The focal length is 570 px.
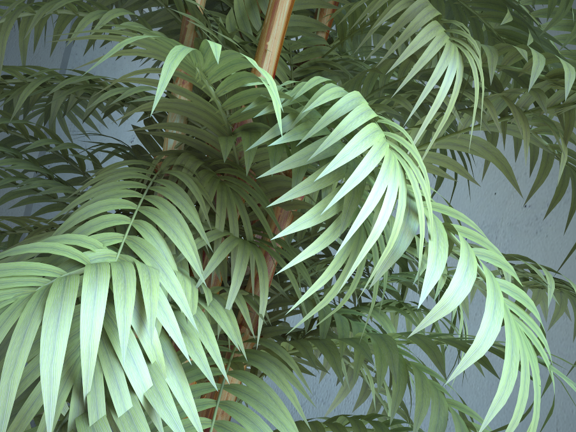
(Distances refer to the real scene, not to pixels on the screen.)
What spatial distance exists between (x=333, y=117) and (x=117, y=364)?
0.21 meters

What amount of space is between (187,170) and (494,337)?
300 millimetres

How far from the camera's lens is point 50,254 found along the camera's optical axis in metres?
0.43

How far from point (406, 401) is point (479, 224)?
524 mm

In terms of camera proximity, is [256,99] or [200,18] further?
[200,18]

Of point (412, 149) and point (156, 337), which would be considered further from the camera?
point (412, 149)

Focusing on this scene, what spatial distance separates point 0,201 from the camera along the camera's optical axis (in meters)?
0.72

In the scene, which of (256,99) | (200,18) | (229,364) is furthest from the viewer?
(200,18)

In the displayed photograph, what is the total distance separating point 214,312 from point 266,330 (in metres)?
0.23

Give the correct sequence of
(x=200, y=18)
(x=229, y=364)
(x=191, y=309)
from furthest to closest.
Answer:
(x=200, y=18), (x=229, y=364), (x=191, y=309)

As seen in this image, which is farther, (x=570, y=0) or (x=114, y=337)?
(x=570, y=0)

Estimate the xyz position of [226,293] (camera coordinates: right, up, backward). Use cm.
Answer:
(-5, -7, -50)

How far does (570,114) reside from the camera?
0.54 metres

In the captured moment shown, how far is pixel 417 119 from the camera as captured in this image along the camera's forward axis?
0.64 meters

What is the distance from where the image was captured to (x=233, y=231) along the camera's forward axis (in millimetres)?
488

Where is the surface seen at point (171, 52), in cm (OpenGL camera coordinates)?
(-7, 10, -35)

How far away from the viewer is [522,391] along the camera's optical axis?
370 millimetres

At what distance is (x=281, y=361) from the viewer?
0.52 meters

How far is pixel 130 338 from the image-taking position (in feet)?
1.07

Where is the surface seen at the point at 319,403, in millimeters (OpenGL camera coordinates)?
(93, -545, -1638)

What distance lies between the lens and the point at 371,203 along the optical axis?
0.35m

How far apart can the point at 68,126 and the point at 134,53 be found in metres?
1.93

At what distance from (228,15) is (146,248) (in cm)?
33
